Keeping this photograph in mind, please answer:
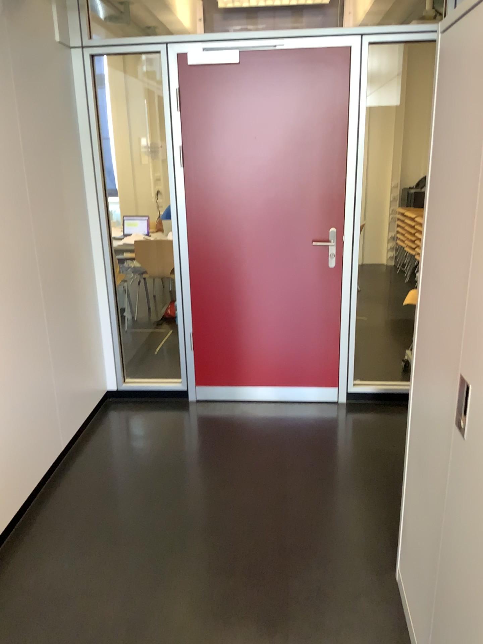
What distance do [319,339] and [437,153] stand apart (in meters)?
2.05

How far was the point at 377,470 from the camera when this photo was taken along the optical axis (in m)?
2.72

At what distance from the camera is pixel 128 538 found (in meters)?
2.29

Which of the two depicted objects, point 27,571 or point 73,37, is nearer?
point 27,571

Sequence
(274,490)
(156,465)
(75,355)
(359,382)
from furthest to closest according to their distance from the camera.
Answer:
1. (359,382)
2. (75,355)
3. (156,465)
4. (274,490)

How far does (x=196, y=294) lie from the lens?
332 centimetres

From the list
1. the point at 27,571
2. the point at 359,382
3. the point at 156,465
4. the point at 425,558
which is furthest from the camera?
the point at 359,382

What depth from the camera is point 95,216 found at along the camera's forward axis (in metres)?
3.26

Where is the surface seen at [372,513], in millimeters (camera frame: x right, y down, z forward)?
(593, 892, 2408)

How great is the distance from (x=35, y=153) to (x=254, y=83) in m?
1.23

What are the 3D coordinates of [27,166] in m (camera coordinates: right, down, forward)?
(-0.98, -0.69, 2.47)

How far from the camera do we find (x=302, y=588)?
78.7 inches

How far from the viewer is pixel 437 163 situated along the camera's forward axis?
1.39 m

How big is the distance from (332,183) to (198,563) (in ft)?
6.86

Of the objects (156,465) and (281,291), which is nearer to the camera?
(156,465)

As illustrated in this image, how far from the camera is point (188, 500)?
2523 millimetres

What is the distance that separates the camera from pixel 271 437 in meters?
3.08

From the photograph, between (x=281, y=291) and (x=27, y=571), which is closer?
(x=27, y=571)

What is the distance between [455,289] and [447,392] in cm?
27

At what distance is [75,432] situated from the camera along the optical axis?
3.05m

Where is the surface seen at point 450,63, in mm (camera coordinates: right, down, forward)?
(508, -610, 1295)

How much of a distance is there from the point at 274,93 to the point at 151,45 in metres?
0.72

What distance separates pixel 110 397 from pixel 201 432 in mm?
792
